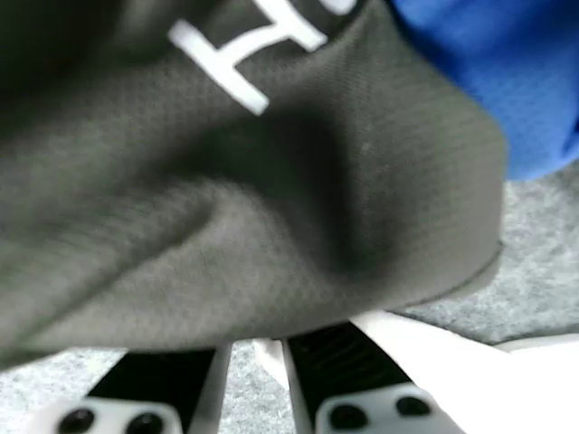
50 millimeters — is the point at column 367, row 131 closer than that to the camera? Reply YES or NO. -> NO
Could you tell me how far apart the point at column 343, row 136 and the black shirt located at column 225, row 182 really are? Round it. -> 2 centimeters
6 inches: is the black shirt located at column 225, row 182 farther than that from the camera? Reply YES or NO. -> NO
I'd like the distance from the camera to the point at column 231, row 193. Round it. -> 7 centimeters
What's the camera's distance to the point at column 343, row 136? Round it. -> 7 centimeters
